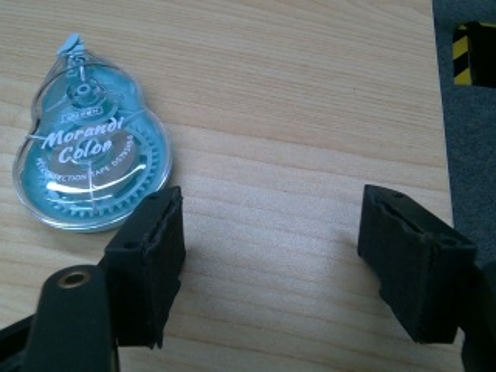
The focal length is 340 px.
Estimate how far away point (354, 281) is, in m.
0.104
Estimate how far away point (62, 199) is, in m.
0.108
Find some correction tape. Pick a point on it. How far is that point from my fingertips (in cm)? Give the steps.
Where the fingertips would meet: pixel (269, 205), depth ≈ 11.2 cm
Correction tape: pixel (93, 154), depth ≈ 10.8 cm
Ahead = object depth - fingertip depth = 10.8 - 11.2 = -0.4 cm
Right of the fingertips ≈ -5.7 cm
Down from the fingertips ≈ -1.7 cm
Straight-line distance = sqrt(ahead^2 + right^2 + down^2) = sqrt((-0.4)^2 + (-5.7)^2 + (-1.7)^2) = 6.0 cm
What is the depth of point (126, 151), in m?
0.112
